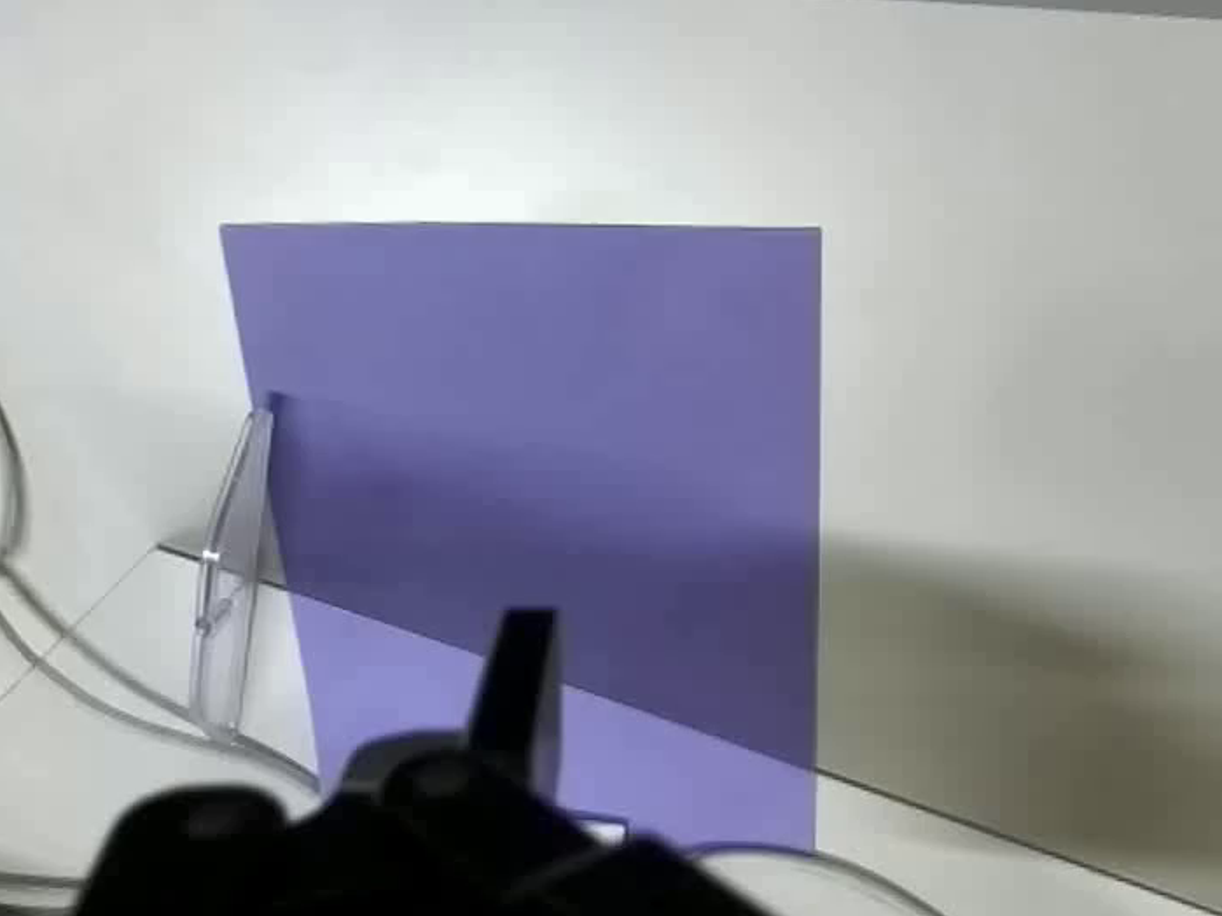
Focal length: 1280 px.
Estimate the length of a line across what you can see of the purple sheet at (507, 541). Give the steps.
Actual size ≈ 26.0 cm
Opposite edges: (277, 541), (819, 541)
Size in the image = 819 - 277 = 542 px
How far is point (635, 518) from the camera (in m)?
0.59
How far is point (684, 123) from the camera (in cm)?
50.5
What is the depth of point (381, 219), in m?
0.54
